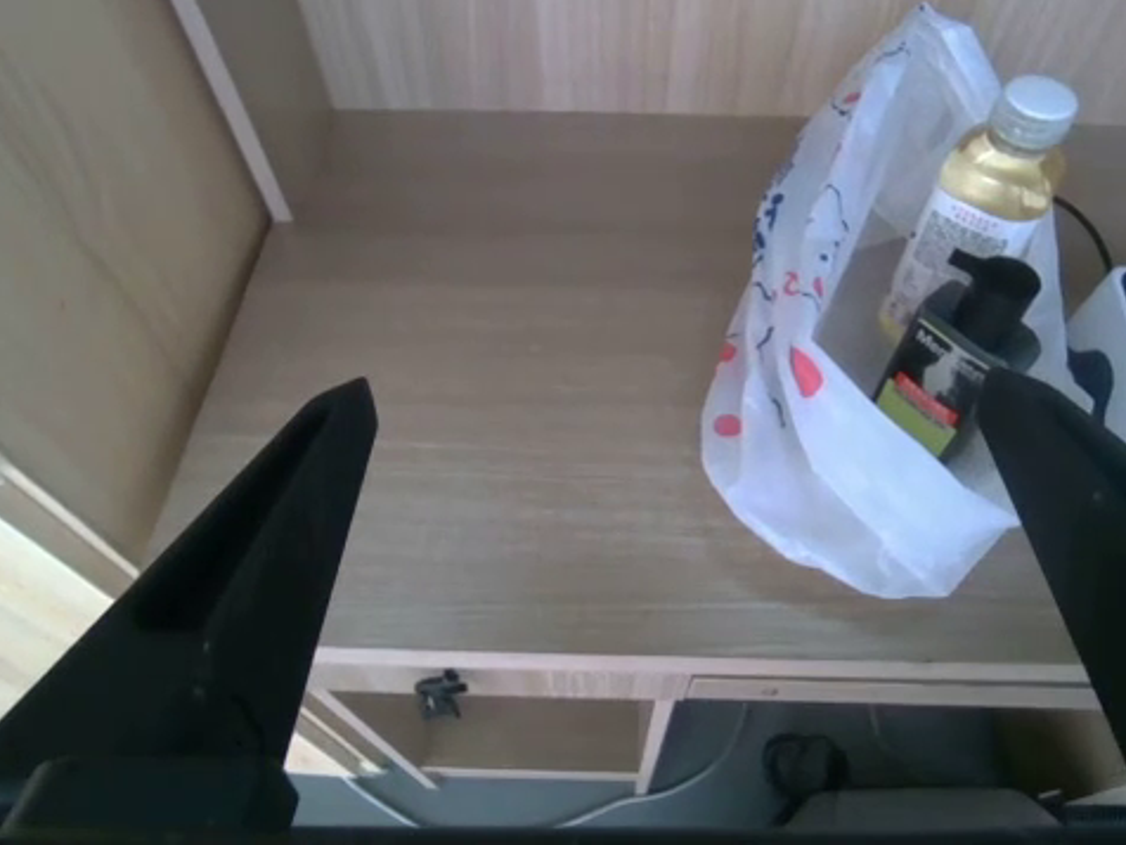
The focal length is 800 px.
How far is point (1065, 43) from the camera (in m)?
0.596
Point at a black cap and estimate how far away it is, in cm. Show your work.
Location: (1004, 289)
Endpoints: (983, 346), (997, 257)
Size in pixels = sqrt((997 - 983)^2 + (346 - 257)^2) = 90 px
Real size ≈ 4.3 cm
Distance from the camera = focal length * real size / size in pixels = 800 * 4.3 / 90 = 38.2 cm
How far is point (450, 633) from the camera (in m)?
0.415
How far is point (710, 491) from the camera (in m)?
0.461
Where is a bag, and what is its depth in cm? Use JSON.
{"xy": [888, 517], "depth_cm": 38.0}
